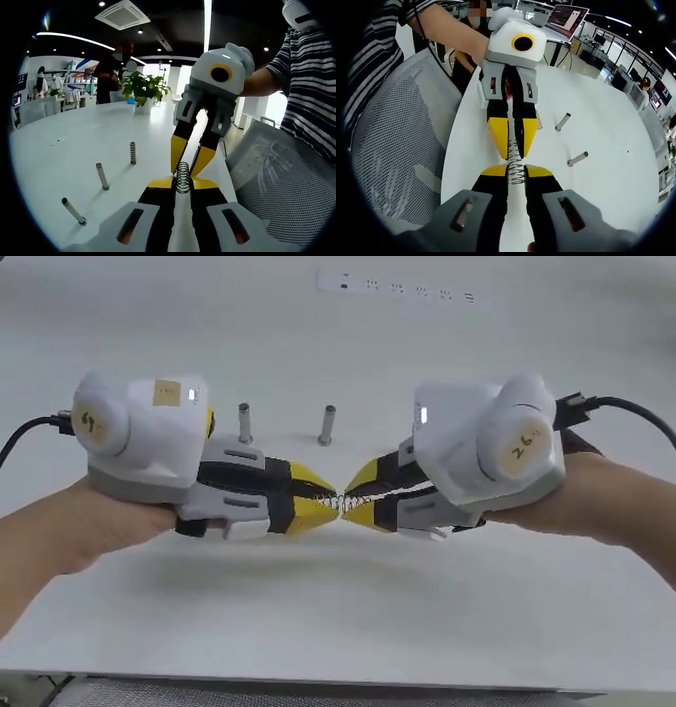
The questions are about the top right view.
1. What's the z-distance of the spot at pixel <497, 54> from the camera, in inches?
4.7 in from the camera.
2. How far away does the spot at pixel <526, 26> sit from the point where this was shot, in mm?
Looks like 95 mm.
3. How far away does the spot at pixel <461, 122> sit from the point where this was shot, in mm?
Depth: 243 mm.
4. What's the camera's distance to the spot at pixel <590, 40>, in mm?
Around 2924 mm.
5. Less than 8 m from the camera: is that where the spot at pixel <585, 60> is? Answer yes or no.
yes
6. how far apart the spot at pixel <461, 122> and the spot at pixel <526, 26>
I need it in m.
The distance is about 0.231 m.
